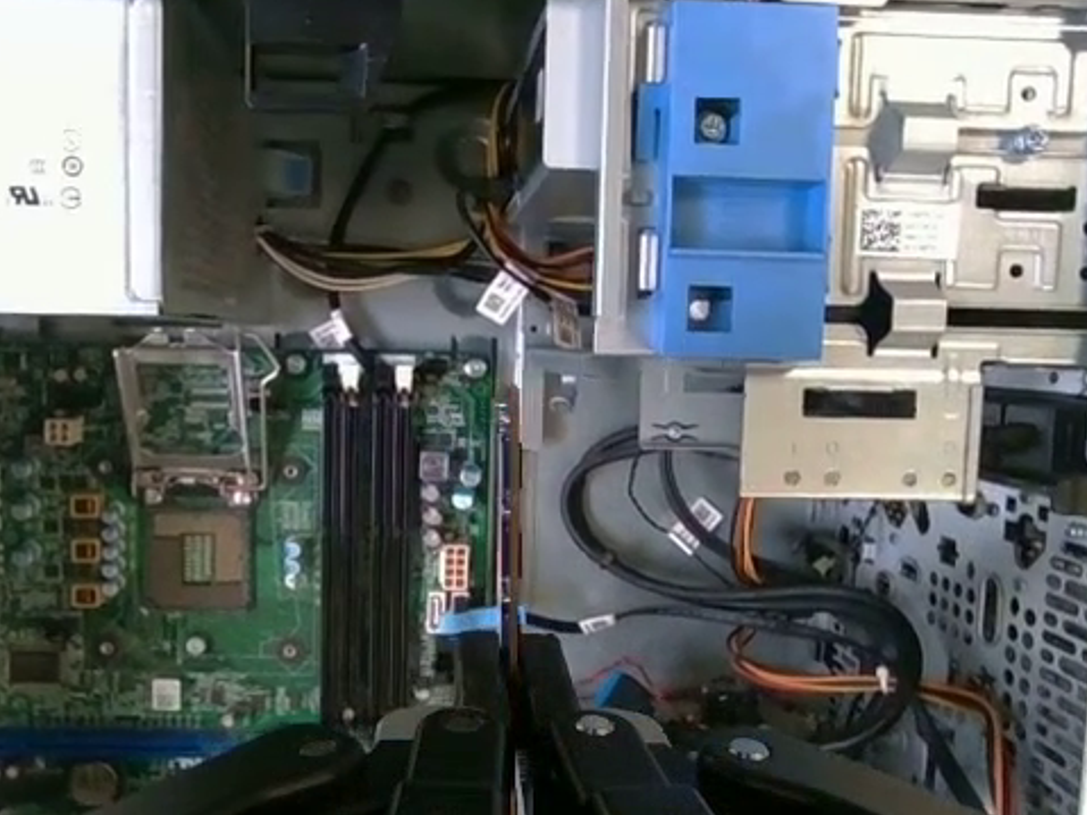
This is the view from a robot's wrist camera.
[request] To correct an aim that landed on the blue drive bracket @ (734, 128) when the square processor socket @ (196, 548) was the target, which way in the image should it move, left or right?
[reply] left
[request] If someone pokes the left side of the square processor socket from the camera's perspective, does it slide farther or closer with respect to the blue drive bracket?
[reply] closer
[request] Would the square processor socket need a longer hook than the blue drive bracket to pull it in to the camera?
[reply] yes
